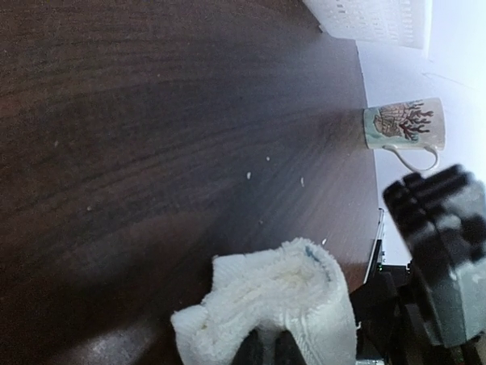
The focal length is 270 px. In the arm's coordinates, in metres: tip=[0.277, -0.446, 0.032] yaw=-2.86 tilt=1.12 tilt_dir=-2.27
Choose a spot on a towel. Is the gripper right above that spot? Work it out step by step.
Towel: at (291, 288)
Where the gripper would land: (267, 342)
Error right in the picture: about 0.004 m
Error up in the picture: about 0.022 m
Picture right, in the arm's axes = (cos(yaw), sin(yaw)) = (cos(-2.86), sin(-2.86)) = (-0.961, -0.278)
Picture up, in the arm's axes = (-sin(yaw), cos(yaw)) = (0.278, -0.961)
Move = error right * picture right + error up * picture up = 0.004 * (-0.961, -0.278) + 0.022 * (0.278, -0.961) = (0.002, -0.022) m
Target = tip + move = (0.277, -0.446) + (0.002, -0.022) = (0.279, -0.468) m
Length of the move = sqrt(0.002^2 + (-0.022)^2) = 0.022 m
Lined up (within 0.02 m)? 0.022 >= 0.02, so no
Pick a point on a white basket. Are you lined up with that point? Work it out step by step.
White basket: at (393, 22)
Where the gripper would land: (267, 342)
Error right in the picture: about 0.116 m
Error up in the picture: about 0.217 m
Picture right, in the arm's axes = (cos(yaw), sin(yaw)) = (cos(-2.86), sin(-2.86)) = (-0.961, -0.278)
Picture up, in the arm's axes = (-sin(yaw), cos(yaw)) = (0.278, -0.961)
Move = error right * picture right + error up * picture up = 0.116 * (-0.961, -0.278) + 0.217 * (0.278, -0.961) = (-0.051, -0.241) m
Target = tip + move = (0.277, -0.446) + (-0.051, -0.241) = (0.226, -0.687) m
Length of the move = sqrt((-0.051)^2 + (-0.241)^2) = 0.246 m
Lined up (within 0.02 m)? 0.246 >= 0.02, so no
